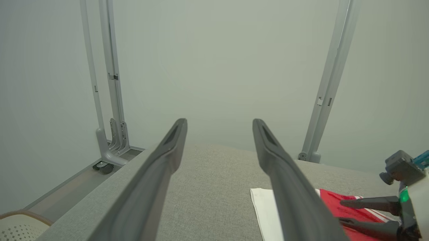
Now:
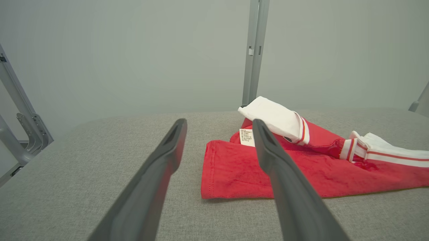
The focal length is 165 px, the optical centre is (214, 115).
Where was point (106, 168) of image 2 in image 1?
[190, 188]
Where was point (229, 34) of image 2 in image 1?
[300, 84]
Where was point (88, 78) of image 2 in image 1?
[171, 103]
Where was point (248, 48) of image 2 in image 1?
[318, 98]
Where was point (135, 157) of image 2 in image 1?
[213, 185]
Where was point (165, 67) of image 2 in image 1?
[234, 104]
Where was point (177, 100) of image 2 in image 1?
[237, 134]
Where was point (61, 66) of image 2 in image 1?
[154, 90]
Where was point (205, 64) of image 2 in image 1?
[271, 107]
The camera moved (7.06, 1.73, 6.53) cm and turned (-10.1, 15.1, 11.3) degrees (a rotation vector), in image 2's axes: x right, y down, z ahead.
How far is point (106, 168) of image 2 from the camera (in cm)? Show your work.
Match in image 1: (190, 188)
Lens distortion: small
With the camera's turn undone = (190, 188) rotated by (10.1, -15.1, -11.3) degrees = (159, 166)
Disparity in x = 159 - 106 = 53 px
Pixels from centre = 159 - 214 = -55 px
Depth = (focal length * move right - pixels from centre * move ahead) / disparity = (165 * 7.06 - (-55) * 6.53) / 53 = (1164.9 - (-359.15)) / 53 = 1524.05 / 53 = 28.8 cm
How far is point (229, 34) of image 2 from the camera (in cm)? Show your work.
Match in image 1: (300, 84)
Lens distortion: small
With the camera's turn undone = (300, 84) rotated by (10.1, -15.1, -11.3) degrees = (244, 45)
Disparity in x = 244 - 229 = 15 px
Pixels from centre = 244 - 214 = 30 px
Depth = (focal length * move right - pixels from centre * move ahead) / disparity = (165 * 7.06 - 30 * 6.53) / 15 = (1164.9 - 195.9) / 15 = 969 / 15 = 64.6 cm
